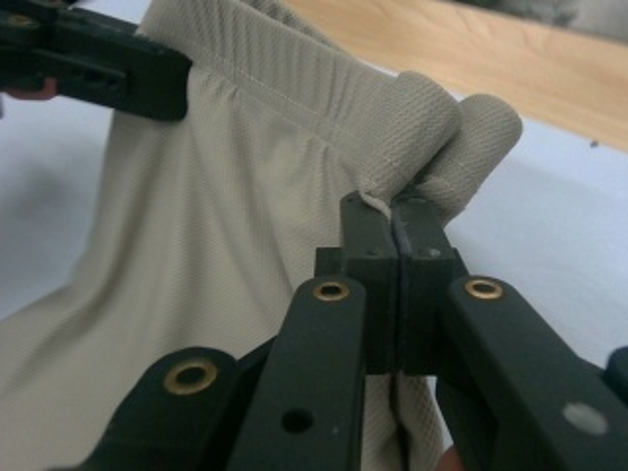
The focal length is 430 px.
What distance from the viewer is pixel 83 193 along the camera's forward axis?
225 millimetres

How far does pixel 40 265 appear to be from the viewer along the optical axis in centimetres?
20.1

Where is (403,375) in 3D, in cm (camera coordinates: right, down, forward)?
(1.8, 2.8, 8.5)

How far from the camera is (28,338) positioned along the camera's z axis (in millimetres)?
174

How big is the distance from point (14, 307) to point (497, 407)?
0.662ft

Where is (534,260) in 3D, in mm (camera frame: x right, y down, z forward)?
(78, 9, 144)

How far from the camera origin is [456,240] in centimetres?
15.6

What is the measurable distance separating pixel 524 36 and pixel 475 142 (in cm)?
19.2

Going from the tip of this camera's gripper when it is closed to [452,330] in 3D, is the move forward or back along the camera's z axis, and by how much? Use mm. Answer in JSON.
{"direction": "back", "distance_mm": 41}

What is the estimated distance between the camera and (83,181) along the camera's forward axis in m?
0.230

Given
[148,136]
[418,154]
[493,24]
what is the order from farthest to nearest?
[493,24] → [148,136] → [418,154]

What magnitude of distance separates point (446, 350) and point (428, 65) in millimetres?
223

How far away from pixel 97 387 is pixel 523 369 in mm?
145

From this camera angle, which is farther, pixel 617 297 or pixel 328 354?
pixel 617 297

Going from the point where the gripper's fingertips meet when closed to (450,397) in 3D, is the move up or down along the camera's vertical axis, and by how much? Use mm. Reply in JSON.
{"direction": "down", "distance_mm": 23}

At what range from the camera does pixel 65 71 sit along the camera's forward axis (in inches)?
5.14

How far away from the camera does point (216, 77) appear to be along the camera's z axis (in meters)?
0.146

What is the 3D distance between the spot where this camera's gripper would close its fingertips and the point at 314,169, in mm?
36

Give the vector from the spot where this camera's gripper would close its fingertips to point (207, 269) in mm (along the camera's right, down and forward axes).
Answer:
(-56, 6, 45)

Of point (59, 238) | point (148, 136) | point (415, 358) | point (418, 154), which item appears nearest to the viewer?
point (415, 358)

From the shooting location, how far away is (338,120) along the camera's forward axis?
128 mm

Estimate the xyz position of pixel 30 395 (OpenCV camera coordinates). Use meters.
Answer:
(-0.100, 0.057, 0.159)

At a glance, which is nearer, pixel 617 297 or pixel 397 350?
pixel 397 350

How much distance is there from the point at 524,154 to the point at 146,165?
152 millimetres

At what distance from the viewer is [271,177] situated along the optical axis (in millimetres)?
136

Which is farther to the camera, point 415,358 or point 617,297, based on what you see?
point 617,297

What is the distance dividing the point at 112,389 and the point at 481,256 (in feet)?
0.444
